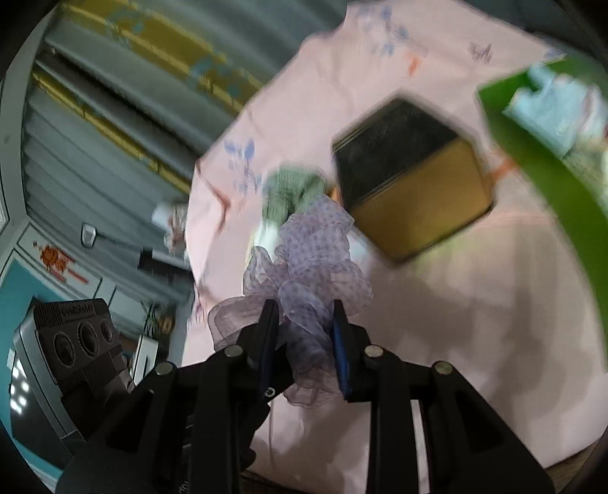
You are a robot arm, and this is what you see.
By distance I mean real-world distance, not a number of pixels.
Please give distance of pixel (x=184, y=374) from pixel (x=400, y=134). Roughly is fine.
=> 22 centimeters
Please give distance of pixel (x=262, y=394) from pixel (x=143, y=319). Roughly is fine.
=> 268 centimeters
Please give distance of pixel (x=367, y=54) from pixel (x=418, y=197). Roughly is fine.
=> 49 centimeters
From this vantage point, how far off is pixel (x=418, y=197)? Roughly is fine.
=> 16 centimeters
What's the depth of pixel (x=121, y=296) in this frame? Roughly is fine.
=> 189 centimeters
